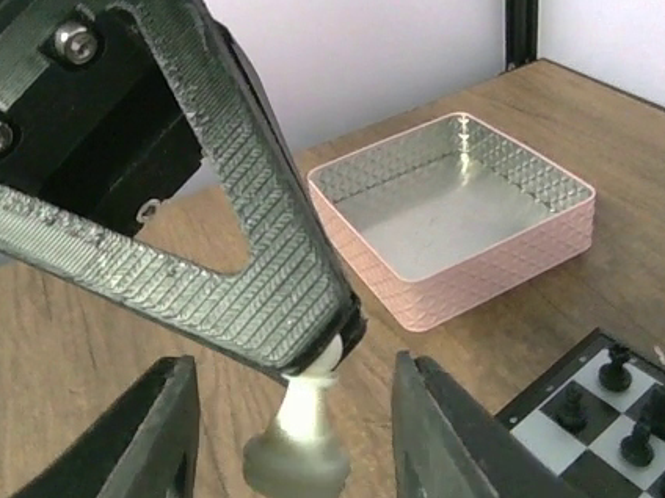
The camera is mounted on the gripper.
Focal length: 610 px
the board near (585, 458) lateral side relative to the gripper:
right
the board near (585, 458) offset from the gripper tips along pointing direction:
160 mm
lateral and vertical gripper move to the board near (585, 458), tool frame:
right: 159 mm, then down: 206 mm
